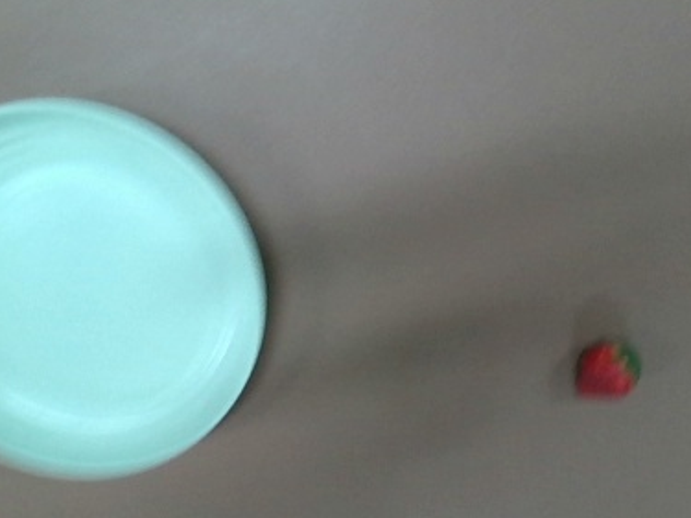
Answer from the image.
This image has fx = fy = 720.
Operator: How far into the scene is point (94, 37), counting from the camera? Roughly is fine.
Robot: 36 centimetres
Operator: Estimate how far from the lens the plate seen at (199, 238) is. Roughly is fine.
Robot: 38 centimetres
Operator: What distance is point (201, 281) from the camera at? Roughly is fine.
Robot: 38 centimetres
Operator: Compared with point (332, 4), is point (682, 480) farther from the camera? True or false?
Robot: True
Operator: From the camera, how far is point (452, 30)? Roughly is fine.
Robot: 36 centimetres
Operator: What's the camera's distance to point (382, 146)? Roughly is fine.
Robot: 38 centimetres
